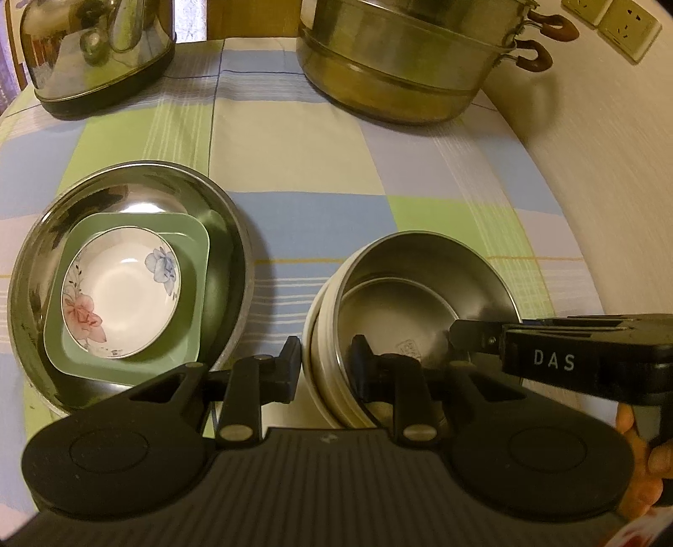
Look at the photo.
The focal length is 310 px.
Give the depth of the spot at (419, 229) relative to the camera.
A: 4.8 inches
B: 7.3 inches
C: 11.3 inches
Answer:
C
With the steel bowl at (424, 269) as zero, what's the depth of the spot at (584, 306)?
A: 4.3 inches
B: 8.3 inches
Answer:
A
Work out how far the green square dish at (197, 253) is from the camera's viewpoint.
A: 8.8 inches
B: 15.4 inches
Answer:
A
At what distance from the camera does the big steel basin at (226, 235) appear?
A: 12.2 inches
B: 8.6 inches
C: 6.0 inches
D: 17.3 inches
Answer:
B
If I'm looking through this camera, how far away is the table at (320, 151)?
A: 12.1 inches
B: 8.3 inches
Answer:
A
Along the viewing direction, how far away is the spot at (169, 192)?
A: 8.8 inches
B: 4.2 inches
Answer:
A
